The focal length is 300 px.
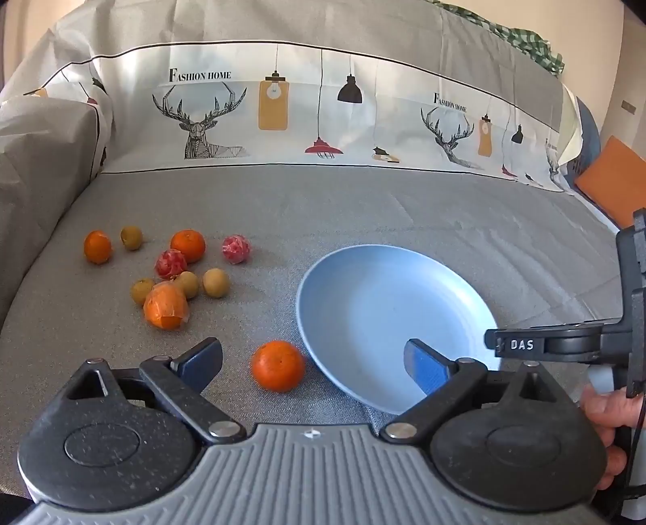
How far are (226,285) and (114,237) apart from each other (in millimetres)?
175

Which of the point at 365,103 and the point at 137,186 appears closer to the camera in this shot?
the point at 137,186

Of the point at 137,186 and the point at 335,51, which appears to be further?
the point at 335,51

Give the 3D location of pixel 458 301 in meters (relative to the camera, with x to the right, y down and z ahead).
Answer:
(0.156, 0.034, 0.299)

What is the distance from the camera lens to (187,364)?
0.10 metres

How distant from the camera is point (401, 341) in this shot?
0.863 feet

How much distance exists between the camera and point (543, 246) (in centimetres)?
46.2

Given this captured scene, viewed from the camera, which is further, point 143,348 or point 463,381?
point 143,348

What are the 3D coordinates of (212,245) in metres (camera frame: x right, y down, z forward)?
(-0.117, -0.027, 0.330)

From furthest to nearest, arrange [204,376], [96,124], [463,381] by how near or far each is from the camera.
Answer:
[96,124]
[204,376]
[463,381]

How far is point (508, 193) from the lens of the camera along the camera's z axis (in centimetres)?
62.9

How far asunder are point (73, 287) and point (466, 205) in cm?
62.2

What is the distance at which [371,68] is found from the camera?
0.56 metres

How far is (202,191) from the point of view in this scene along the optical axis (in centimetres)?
41.3

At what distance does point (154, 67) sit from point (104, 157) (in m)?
0.20

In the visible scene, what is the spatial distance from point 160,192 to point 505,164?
948 mm

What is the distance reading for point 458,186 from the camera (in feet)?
1.90

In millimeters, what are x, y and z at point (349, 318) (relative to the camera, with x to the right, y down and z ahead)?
(32, 45, 276)

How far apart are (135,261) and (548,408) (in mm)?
351

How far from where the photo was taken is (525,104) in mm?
705

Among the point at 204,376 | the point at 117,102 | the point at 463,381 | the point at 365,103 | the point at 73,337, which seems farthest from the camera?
the point at 365,103

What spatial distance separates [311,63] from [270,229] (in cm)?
41.5

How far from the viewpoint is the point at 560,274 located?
1.313 feet
